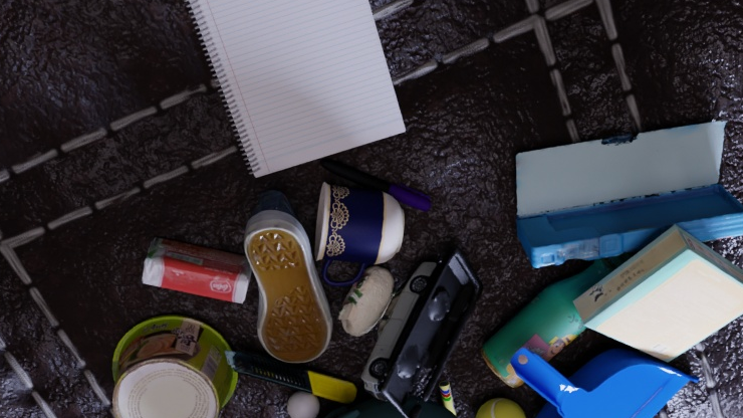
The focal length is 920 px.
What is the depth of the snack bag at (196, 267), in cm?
102.3
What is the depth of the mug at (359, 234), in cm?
101.5
